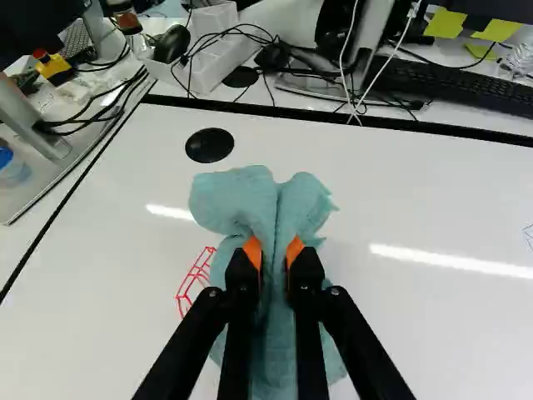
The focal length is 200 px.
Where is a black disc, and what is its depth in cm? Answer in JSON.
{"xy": [209, 146], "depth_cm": 35.1}
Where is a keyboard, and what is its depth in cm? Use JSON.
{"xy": [466, 83], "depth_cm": 41.1}
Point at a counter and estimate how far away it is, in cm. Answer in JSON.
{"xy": [433, 334], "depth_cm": 21.8}
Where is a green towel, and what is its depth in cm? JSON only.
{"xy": [234, 201], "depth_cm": 16.0}
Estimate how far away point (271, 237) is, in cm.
14.7
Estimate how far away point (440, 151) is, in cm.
36.4
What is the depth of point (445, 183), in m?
0.327
